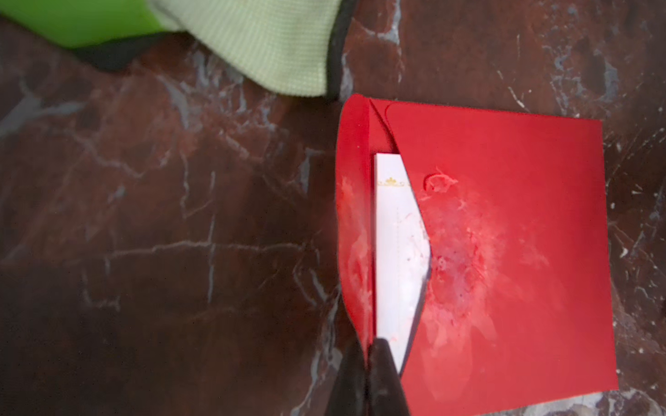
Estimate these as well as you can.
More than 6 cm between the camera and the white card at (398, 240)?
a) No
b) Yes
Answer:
b)
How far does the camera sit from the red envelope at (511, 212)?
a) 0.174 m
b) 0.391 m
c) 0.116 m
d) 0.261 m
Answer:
c)
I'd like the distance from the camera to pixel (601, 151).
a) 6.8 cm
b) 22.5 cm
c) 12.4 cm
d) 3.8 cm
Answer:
c)
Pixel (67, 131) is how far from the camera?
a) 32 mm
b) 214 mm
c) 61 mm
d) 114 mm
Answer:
d)
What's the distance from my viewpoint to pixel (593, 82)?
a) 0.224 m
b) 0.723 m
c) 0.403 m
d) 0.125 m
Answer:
d)
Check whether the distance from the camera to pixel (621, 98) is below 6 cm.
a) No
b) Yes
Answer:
a)
